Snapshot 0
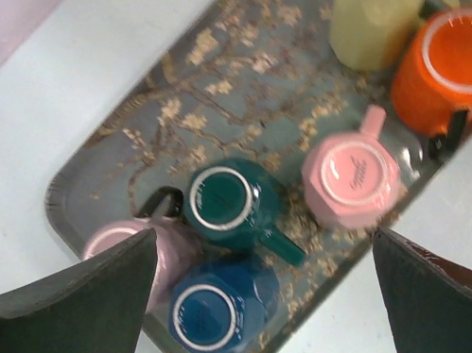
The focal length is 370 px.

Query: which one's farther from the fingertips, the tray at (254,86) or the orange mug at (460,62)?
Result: the tray
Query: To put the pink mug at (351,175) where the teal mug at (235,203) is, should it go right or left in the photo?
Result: left
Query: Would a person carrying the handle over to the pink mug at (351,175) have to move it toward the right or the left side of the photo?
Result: right
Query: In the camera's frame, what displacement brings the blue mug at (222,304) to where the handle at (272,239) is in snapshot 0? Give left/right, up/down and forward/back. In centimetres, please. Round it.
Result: right 4 cm; up 4 cm; forward 4 cm
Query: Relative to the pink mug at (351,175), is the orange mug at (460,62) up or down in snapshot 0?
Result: up
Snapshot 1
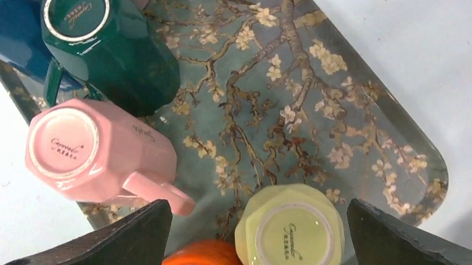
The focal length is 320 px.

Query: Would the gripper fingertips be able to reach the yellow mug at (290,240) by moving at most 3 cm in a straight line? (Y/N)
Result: N
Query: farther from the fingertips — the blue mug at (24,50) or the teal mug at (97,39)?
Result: the blue mug
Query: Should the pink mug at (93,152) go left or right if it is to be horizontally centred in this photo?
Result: right
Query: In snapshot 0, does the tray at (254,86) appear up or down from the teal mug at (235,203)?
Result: up
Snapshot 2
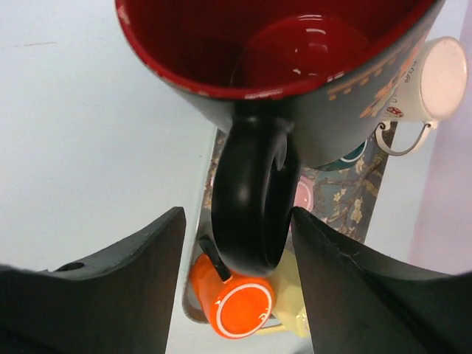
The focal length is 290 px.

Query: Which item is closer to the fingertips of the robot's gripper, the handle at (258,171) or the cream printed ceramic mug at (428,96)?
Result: the handle
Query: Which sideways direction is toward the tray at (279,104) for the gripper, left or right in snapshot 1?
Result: right
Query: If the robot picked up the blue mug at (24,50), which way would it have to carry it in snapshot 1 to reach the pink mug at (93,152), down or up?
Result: down
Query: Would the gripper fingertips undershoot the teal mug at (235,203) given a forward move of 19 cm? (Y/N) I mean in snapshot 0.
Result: N
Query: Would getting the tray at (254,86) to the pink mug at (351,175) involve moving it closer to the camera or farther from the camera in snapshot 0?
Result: closer
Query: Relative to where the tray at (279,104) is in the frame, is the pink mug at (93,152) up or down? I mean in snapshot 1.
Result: down
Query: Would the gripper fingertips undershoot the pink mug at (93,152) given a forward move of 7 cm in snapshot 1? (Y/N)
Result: N
